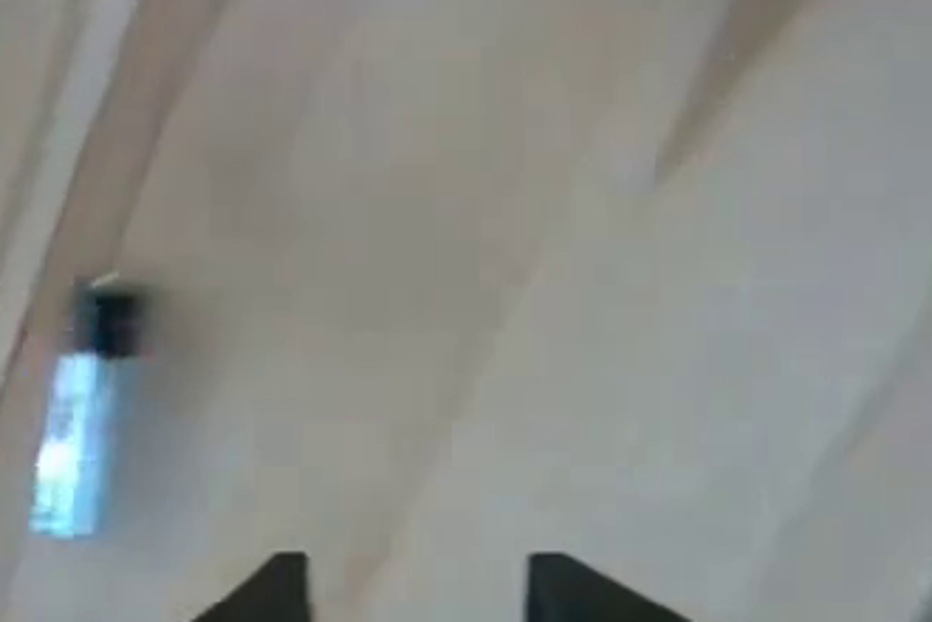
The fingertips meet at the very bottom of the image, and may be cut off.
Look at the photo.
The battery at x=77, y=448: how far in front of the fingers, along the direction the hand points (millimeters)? 75mm
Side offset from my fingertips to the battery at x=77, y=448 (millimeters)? left by 65mm
